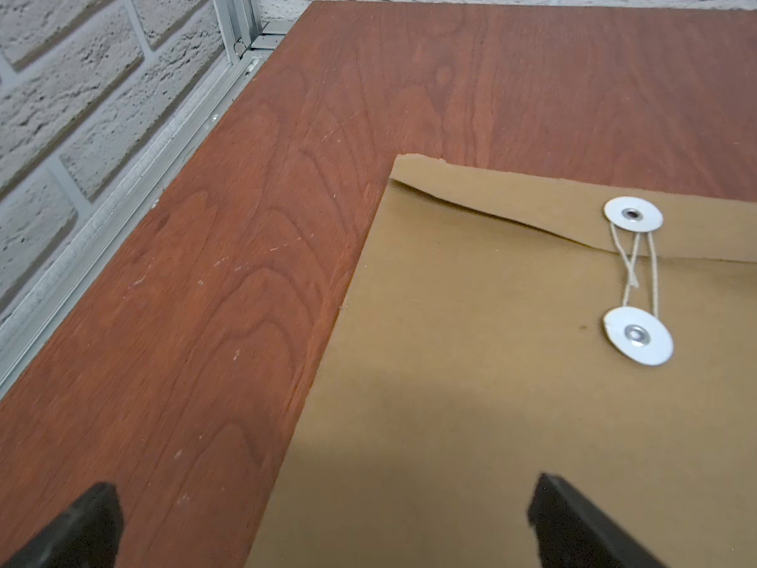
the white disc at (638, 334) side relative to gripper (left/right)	right
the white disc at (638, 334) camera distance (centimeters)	16.9
